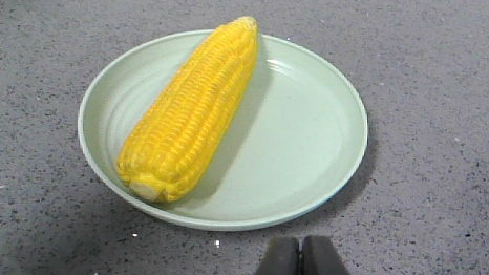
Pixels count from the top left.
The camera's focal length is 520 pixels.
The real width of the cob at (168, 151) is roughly 5 centimetres.
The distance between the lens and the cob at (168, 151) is 30 centimetres.
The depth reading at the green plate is 37 centimetres.
